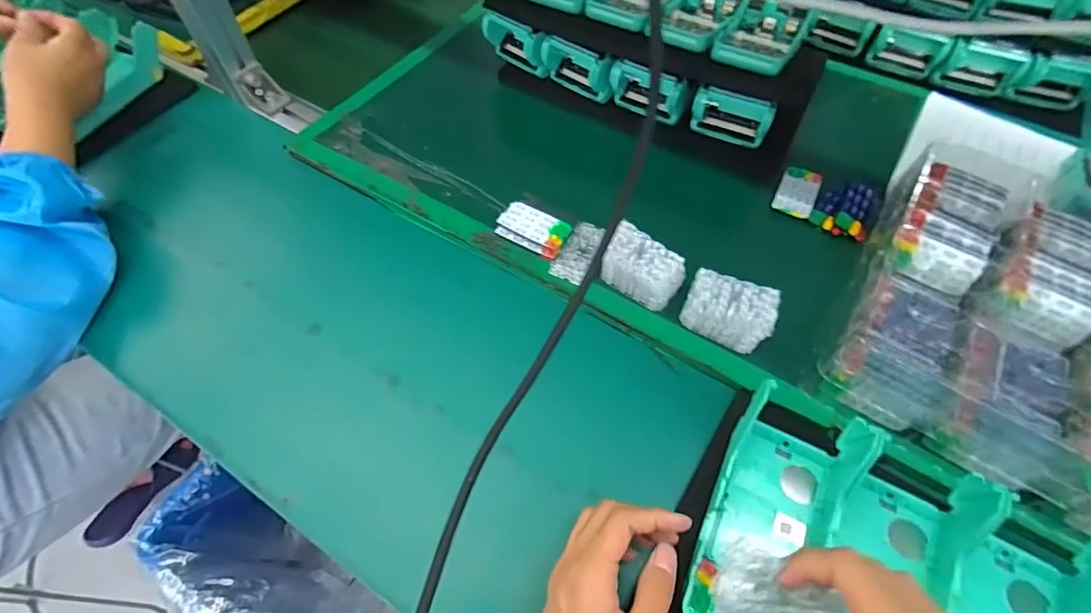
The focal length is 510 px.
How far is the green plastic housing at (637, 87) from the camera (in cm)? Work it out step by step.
Edge pixels: (609, 78), (684, 104)
Real size ≈ 8.8 cm
Size in the image = √((684 - 609)² + (104 - 78)²) = 79 px
Depth = focal length · real size / size in the image = 510 · 8.8 / 79 = 56.8 cm
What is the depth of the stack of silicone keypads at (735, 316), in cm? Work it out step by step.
Edge pixels: (687, 293), (774, 328)
Real size ≈ 7.9 cm
Size in the image = √((774 - 687)² + (328 - 293)²) = 94 px
Depth = focal length · real size / size in the image = 510 · 7.9 / 94 = 42.9 cm
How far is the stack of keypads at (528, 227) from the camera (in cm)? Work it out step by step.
Edge pixels: (500, 213), (563, 245)
Real size ≈ 6.8 cm
Size in the image = √((563 - 500)² + (245 - 213)²) = 71 px
Depth = focal length · real size / size in the image = 510 · 6.8 / 71 = 48.8 cm
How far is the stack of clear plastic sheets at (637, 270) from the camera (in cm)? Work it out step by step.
Edge pixels: (608, 246), (678, 290)
Real size ≈ 7.3 cm
Size in the image = √((678 - 608)² + (290 - 246)²) = 83 px
Depth = focal length · real size / size in the image = 510 · 7.3 / 83 = 44.9 cm
